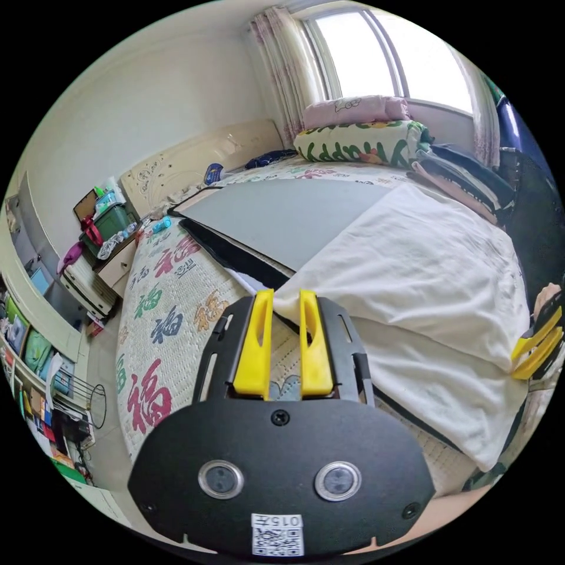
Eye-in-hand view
(1) What's the camera depth reading for the spot at 296,148?
Solution: It's about 124.3 cm away.
(2) What's the camera depth reading for the spot at 215,226?
Solution: It's about 55.0 cm away.
(3) What's the camera depth reading for the spot at 299,243?
Solution: It's about 33.8 cm away.
(4) What's the camera depth reading for the spot at 259,181?
Solution: It's about 95.1 cm away.
(5) What's the camera depth reading for the spot at 404,386?
Solution: It's about 13.0 cm away.
(6) What's the camera depth reading for the spot at 178,155?
Solution: It's about 138.5 cm away.
(7) Guess how far the spot at 219,192 is from the lens.
Solution: I'd estimate 109.9 cm.
